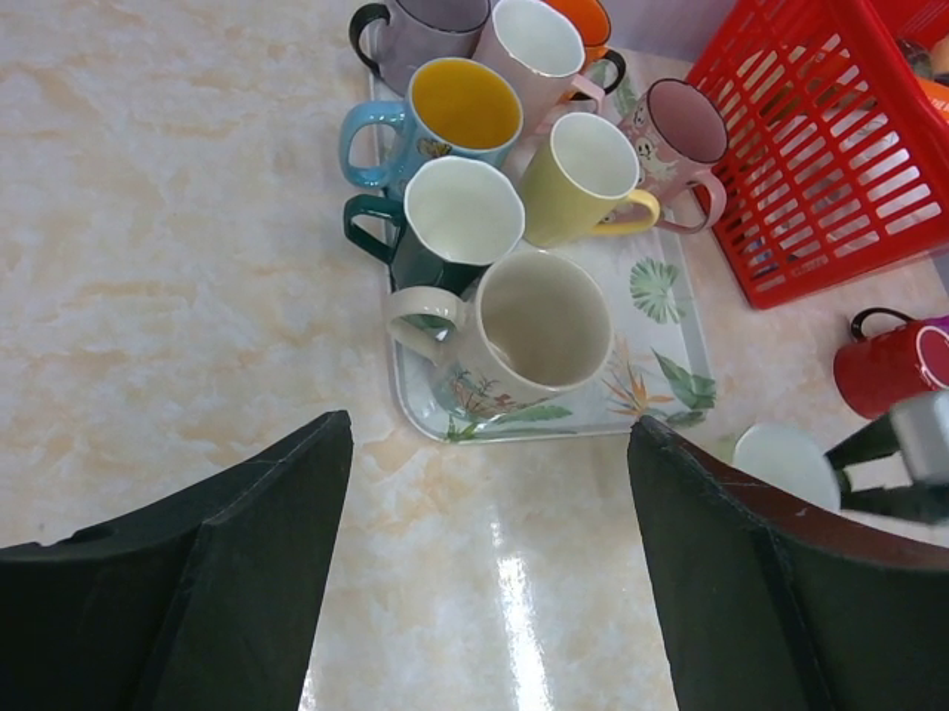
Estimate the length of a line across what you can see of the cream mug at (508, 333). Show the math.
True size ≈ 12.6 cm
Edge pixels: (430, 360), (604, 302)
Apparent size = √((604 − 430)² + (360 − 302)²) = 183 px
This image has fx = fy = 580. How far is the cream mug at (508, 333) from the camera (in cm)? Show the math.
Depth = focal length × true size / apparent size = 580 × 12.6 / 183 = 39.9 cm
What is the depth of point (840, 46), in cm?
45.5
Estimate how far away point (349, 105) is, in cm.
52.3
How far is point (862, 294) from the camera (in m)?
0.703
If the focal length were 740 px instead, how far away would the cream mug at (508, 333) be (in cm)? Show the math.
Depth = focal length × true size / apparent size = 740 × 12.6 / 183 = 51.0 cm
